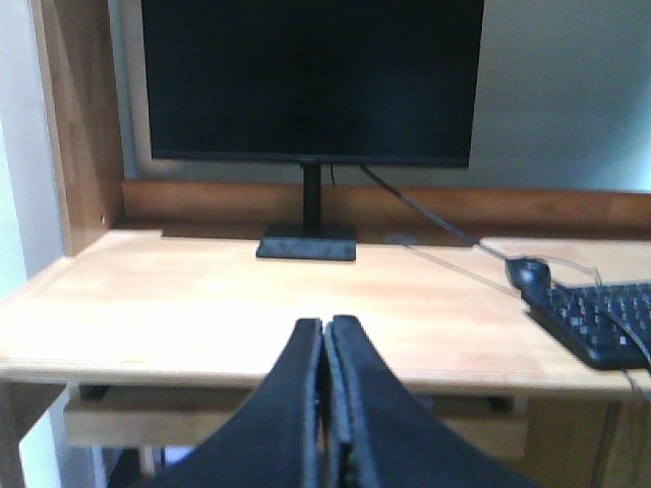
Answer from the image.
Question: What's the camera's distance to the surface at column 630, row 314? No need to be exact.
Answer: 0.64m.

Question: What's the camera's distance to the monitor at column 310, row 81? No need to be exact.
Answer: 0.81m.

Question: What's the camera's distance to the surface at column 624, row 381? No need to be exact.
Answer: 0.56m.

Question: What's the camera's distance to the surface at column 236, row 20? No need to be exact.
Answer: 0.79m.

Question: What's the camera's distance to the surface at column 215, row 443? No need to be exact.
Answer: 0.07m.

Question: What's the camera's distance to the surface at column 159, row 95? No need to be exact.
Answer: 0.82m.

